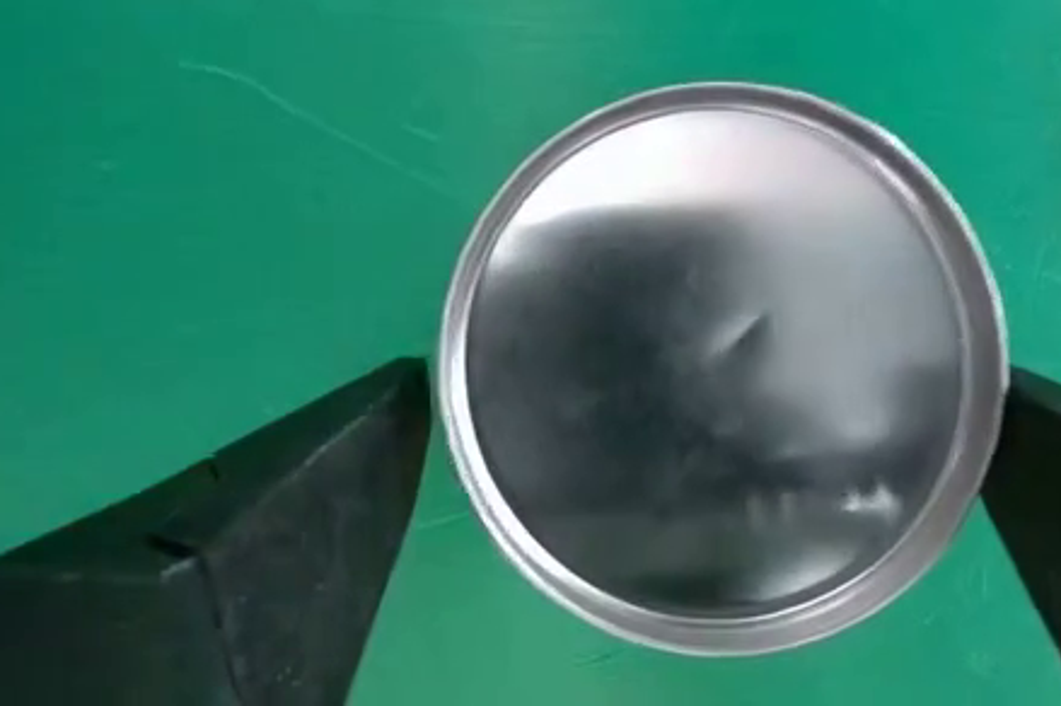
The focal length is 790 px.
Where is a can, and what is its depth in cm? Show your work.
Pixel: (721, 380)
Edge pixels: (446, 313), (998, 424)
Size in pixels = √((998 - 446)² + (424 - 313)²) = 563 px
Real size ≈ 7.1 cm
Depth = focal length × real size / size in pixels = 790 × 7.1 / 563 = 10.0 cm
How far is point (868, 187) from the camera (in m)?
0.10
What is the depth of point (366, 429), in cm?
8.6
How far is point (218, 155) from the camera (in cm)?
18.6
